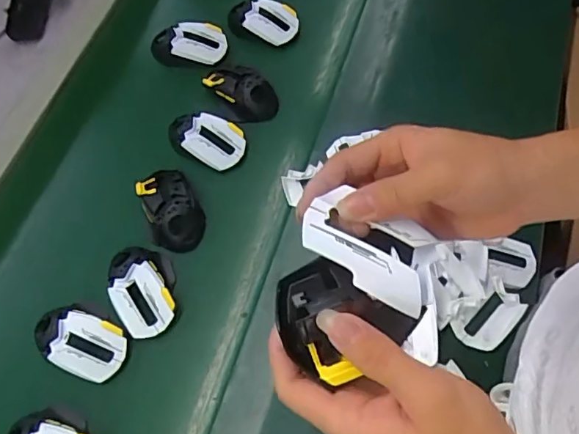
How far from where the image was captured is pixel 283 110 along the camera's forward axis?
0.741 metres

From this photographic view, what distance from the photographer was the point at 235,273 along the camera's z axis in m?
0.633

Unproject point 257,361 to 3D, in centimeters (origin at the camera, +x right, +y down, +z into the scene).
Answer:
(-3.4, 15.3, 56.5)

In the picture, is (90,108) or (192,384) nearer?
(192,384)

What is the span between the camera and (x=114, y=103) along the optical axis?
0.933 m

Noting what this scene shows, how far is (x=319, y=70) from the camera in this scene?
2.518 feet

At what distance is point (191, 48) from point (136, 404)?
19.12 inches

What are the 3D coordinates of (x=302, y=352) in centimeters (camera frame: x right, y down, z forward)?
(0.7, 7.1, 27.7)

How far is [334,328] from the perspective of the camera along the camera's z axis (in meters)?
0.269

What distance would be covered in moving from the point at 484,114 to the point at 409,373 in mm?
615

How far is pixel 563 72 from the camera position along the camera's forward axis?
756 millimetres

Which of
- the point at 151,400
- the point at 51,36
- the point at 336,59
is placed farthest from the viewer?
the point at 51,36

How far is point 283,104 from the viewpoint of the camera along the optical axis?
74.5 cm

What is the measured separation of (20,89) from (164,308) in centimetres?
52.3

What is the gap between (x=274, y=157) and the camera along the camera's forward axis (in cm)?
70.0

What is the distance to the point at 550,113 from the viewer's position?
2.561 feet

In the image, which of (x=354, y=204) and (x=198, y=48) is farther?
(x=198, y=48)

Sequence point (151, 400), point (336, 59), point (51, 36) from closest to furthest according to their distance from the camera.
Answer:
point (151, 400) → point (336, 59) → point (51, 36)

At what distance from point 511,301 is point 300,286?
380 mm

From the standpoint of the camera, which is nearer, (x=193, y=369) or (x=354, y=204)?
(x=354, y=204)

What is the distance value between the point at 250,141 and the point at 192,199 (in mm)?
114

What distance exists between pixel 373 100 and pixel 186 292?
0.365 m

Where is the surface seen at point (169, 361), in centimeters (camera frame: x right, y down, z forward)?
(-13.4, 16.1, 60.3)
